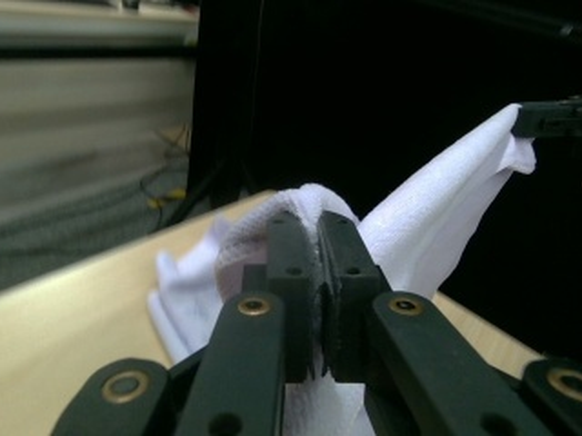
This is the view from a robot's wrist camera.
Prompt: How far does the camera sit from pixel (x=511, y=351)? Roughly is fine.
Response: 0.5 metres.

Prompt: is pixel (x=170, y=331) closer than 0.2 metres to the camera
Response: Nope.

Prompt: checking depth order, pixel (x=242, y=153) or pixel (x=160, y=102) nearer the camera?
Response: Pixel (x=242, y=153).

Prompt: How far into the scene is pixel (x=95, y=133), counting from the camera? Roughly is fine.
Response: 1.6 metres.

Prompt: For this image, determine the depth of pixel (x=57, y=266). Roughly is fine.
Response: 1.3 metres.

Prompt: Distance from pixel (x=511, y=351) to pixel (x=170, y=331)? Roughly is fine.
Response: 0.5 metres.

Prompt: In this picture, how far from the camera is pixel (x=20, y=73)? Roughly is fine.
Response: 1.2 metres.

